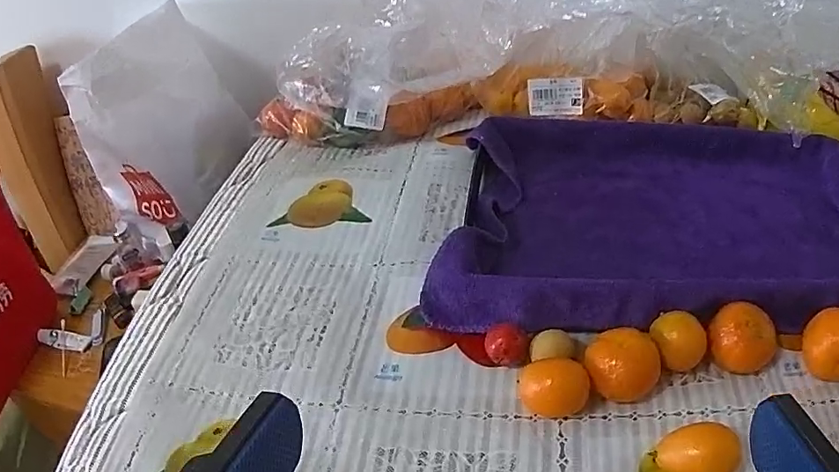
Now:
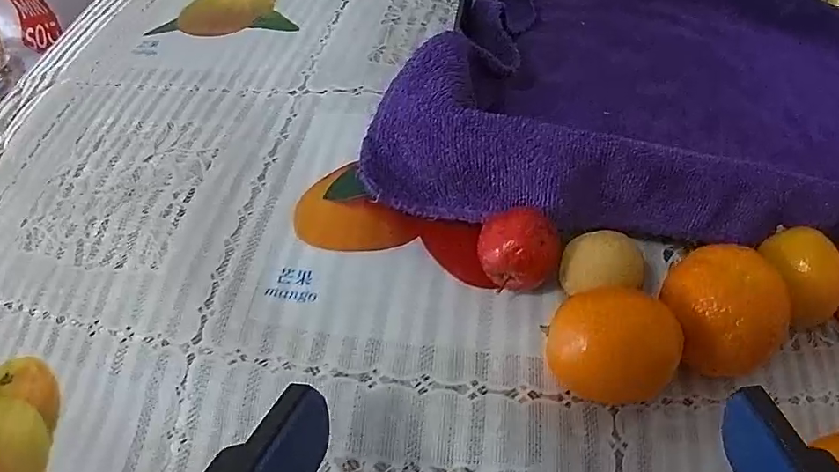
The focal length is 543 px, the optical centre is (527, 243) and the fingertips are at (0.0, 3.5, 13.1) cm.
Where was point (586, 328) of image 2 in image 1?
[535, 380]
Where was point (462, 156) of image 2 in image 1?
[472, 298]
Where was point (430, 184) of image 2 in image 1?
[458, 314]
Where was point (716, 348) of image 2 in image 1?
[607, 385]
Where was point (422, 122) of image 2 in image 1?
[449, 282]
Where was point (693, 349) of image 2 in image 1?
[600, 387]
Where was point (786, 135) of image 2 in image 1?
[694, 247]
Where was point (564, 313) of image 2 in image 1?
[525, 374]
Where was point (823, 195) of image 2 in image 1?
[688, 290]
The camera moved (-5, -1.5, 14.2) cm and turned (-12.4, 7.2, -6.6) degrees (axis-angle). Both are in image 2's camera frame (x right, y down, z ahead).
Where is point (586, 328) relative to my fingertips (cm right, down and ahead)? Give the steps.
Match in image 1: (535, 380)
Lens distortion: small
Without the rotation = (535, 380) rotated by (12.4, -7.2, 6.6) degrees = (458, 256)
Parallax in x = 458 − 586 = -128 px
Pixels from centre = 458 − 527 = -69 px
Depth = (focal length × move right − pixels from centre × move ahead) ÷ parallax = (543 × (-5) − (-69) × 14.2) ÷ (-128) = (-2715 − (-979.8)) ÷ (-128) = -1735.2 ÷ (-128) = 13.6 cm
Right of the camera = (x − centre x) × depth ÷ focal length = (586 − 527) × 13.6 ÷ 543 = 1.5 cm
Down from the camera = (y − centre y) × depth ÷ focal length = (328 − 243) × 13.6 ÷ 543 = 2.1 cm
Offset = (right, down, depth) − fingertips = (1.5, 2.1, 13.6) − (0.0, 3.5, 13.1) = (1.5, -1.4, 0.5) cm
Would closing now pinch that exact spot? maybe
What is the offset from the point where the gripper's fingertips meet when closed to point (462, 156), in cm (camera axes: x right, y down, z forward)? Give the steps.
Match in image 1: (472, 298)
Lens distortion: small
Without the rotation = (472, 298) rotated by (12.4, -7.2, 6.6) degrees = (402, 169)
Parallax in x = 402 − 462 = -60 px
Pixels from centre = 402 − 527 = -125 px
Depth = (focal length × move right − pixels from centre × move ahead) ÷ parallax = (543 × (-5) − (-125) × 14.2) ÷ (-60) = (-2715 − (-1775)) ÷ (-60) = -940 ÷ (-60) = 15.7 cm
Right of the camera = (x − centre x) × depth ÷ focal length = (462 − 527) × 15.7 ÷ 543 = -1.9 cm
Down from the camera = (y − centre y) × depth ÷ focal length = (156 − 243) × 15.7 ÷ 543 = -2.5 cm
Offset = (right, down, depth) − fingertips = (-1.9, -2.5, 15.7) − (0.0, 3.5, 13.1) = (-1.9, -6.0, 2.6) cm
Would closing now pinch that exact spot? no
